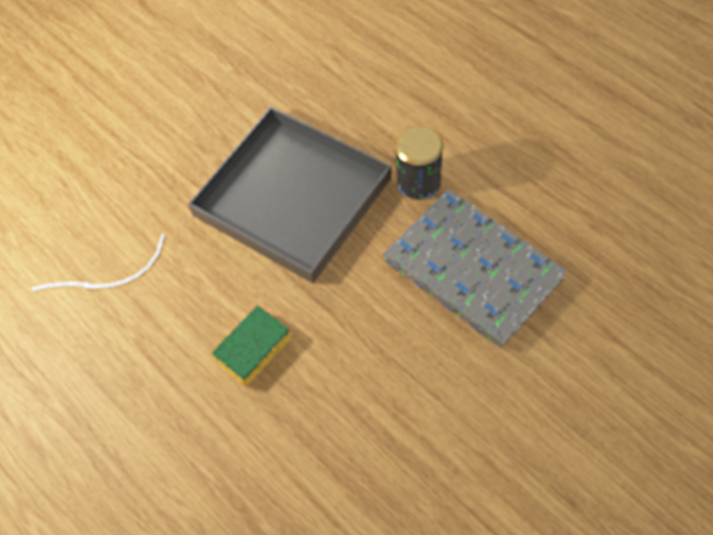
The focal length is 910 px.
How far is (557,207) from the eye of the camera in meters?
1.488

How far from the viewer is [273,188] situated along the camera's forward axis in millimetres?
1531

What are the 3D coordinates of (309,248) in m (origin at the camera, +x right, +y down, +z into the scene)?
(-0.076, -0.032, 1.472)

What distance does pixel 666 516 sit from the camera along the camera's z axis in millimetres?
1247

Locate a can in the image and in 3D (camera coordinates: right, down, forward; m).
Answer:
[418, 162], at (0.096, -0.164, 1.413)

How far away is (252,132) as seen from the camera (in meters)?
1.553

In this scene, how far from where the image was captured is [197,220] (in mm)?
1513

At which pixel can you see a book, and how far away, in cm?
(475, 267), 141.5 cm

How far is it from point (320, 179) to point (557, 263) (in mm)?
415

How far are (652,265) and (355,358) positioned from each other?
484mm

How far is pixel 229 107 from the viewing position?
1623 millimetres

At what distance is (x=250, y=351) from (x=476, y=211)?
0.426 meters

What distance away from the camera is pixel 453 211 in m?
1.465

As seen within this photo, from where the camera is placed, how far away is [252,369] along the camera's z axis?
1.345 m

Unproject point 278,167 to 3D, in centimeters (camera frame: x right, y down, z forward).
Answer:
(-13.4, -17.2, 155.2)

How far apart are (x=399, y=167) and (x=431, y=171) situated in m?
0.052

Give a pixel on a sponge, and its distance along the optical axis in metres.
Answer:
(252, 344), 1.364 metres

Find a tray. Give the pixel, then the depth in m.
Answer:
(290,193), 1.524 m
